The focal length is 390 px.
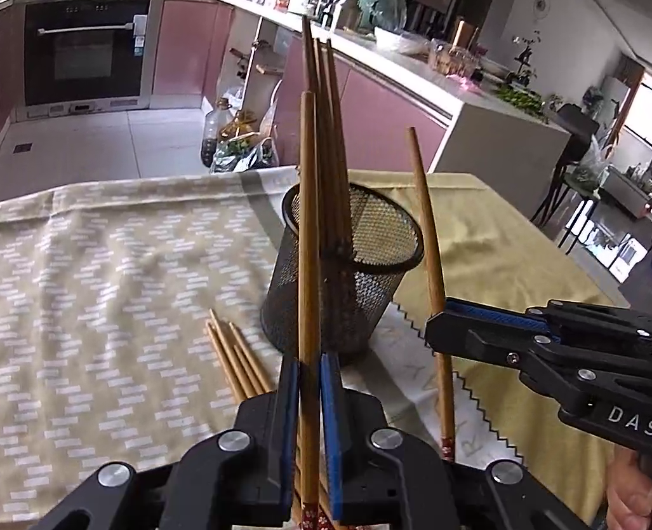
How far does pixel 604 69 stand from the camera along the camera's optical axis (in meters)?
4.71

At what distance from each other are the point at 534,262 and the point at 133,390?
0.47 m

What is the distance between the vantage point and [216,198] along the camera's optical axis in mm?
363

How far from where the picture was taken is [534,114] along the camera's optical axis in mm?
980

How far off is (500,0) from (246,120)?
12.798 ft

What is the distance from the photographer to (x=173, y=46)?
194.4cm

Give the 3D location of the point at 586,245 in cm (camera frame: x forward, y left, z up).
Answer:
(353.1, -280.4, 20.6)

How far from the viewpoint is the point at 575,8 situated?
3688 millimetres

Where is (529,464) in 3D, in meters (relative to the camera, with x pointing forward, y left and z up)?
(0.233, -0.152, -0.146)

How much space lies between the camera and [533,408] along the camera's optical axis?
0.27 meters

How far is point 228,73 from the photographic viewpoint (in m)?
1.90

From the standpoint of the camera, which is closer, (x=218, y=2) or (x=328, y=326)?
(x=328, y=326)

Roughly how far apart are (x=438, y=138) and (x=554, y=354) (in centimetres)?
77.0

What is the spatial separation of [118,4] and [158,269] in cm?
219.4

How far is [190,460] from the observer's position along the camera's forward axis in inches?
2.76

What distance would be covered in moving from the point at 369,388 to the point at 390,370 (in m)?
0.03

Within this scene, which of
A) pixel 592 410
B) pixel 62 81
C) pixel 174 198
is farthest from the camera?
pixel 62 81

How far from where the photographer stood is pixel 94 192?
308 millimetres

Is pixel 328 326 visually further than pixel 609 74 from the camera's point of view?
No

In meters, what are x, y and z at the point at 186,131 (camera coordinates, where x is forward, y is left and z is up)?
(2.027, 0.780, 0.755)

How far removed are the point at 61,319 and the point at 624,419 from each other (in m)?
0.31

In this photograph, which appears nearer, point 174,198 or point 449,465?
point 449,465

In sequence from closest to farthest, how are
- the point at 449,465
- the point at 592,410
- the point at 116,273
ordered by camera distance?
1. the point at 449,465
2. the point at 592,410
3. the point at 116,273
